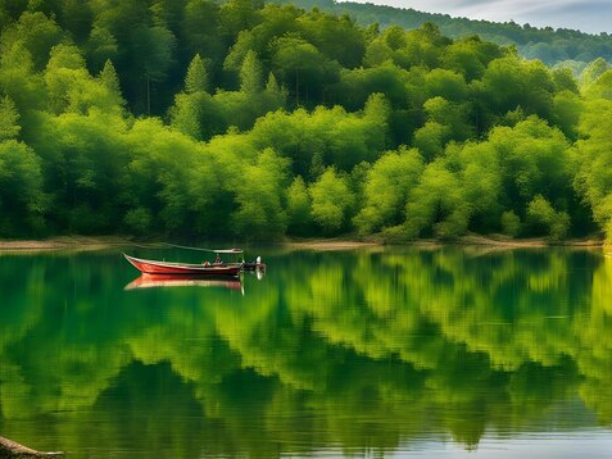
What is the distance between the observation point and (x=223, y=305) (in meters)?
48.5

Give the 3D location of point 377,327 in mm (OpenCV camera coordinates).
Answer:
(2226, 3042, 39398)

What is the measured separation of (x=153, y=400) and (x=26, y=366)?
660cm

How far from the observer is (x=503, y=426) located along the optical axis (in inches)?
899

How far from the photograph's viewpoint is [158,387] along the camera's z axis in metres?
27.2

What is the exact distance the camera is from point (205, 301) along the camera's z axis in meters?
50.7

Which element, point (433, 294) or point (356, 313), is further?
point (433, 294)

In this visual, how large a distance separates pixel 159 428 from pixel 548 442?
674 cm

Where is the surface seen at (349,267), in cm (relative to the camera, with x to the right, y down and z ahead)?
(248, 215, 7234)

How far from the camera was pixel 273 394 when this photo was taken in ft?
86.2

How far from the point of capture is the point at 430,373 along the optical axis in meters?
29.3

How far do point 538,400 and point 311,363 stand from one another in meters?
7.18

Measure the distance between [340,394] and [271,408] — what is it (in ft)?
7.20

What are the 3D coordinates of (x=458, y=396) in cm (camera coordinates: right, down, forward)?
(312, 343, 2603)

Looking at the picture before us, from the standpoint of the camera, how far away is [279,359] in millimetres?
31886

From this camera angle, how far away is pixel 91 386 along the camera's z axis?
90.1 feet

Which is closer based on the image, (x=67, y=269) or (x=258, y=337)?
(x=258, y=337)

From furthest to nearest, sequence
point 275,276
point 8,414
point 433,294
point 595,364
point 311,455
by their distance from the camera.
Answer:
point 275,276, point 433,294, point 595,364, point 8,414, point 311,455

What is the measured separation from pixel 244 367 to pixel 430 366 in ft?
14.7

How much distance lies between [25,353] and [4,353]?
0.54 m

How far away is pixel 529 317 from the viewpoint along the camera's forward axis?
42.3 meters

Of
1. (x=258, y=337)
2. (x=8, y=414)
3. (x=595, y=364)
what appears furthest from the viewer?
(x=258, y=337)

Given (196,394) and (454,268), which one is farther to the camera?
(454,268)
